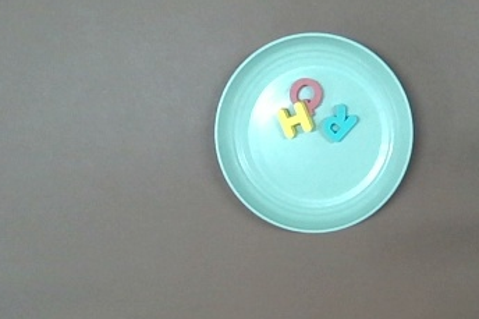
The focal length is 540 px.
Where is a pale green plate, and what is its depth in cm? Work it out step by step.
Location: (244, 174)
Edge pixels: (215, 133), (414, 133)
Size in pixels = 414 − 215 = 199 px
True size ≈ 20.1 cm
Distance = focal length × true size ÷ size in pixels = 540 × 20.1 ÷ 199 = 54.5 cm
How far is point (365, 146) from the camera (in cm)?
56.0
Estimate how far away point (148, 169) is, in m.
0.582
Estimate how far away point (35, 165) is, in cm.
58.7
